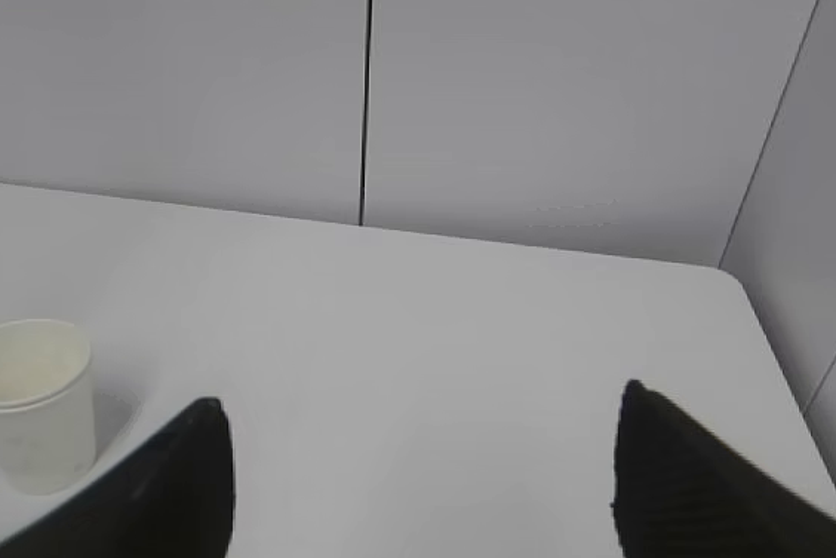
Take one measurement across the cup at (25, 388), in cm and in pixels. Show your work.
Real size ≈ 10.6 cm
Edge pixels: (15, 321), (41, 494)
Size in the image = sqrt((41 - 15)^2 + (494 - 321)^2) = 175 px
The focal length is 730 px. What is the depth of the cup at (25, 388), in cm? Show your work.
Distance = focal length * real size / size in the image = 730 * 10.6 / 175 = 44.2 cm
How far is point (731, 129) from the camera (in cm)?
70.0
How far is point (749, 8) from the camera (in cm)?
63.2
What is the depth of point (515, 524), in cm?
46.2
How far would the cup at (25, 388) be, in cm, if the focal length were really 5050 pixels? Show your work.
Distance = focal length * real size / size in the image = 5050 * 10.6 / 175 = 305.9 cm
